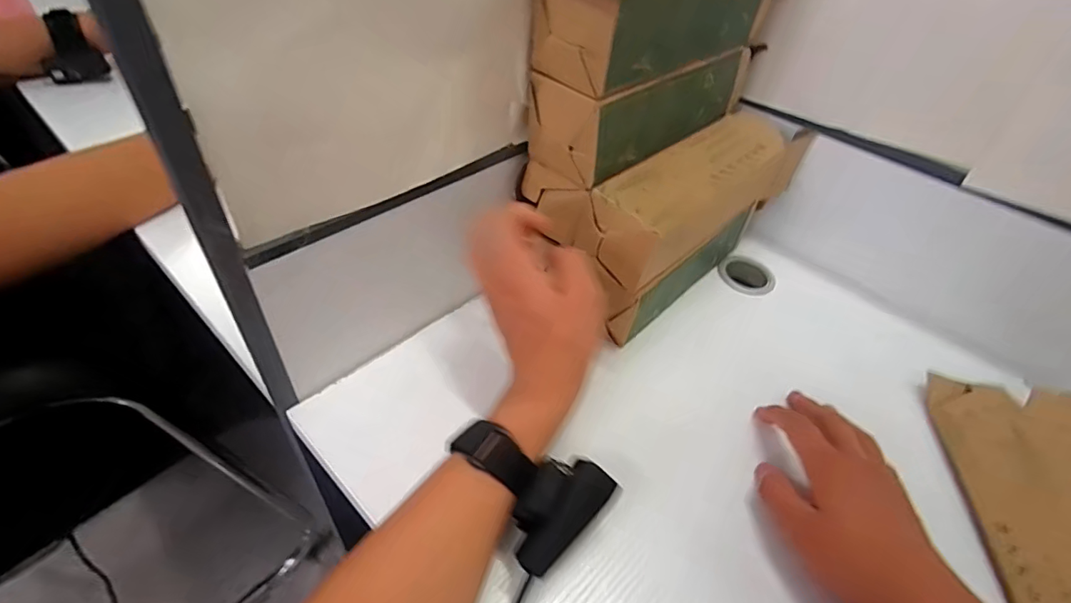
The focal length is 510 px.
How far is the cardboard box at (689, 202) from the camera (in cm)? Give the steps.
Opposite edges: (596, 257), (777, 128)
True size ≈ 19.8 cm
Size in the image = √((777 − 596)² + (257 − 128)²) = 222 px
Depth = focal length × true size / size in the image = 510 × 19.8 / 222 = 45.5 cm
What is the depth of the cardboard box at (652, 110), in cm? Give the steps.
Opposite edges: (528, 122), (736, 101)
True size ≈ 17.8 cm
Size in the image = √((736 − 528)² + (122 − 101)²) = 209 px
Depth = focal length × true size / size in the image = 510 × 17.8 / 209 = 43.4 cm
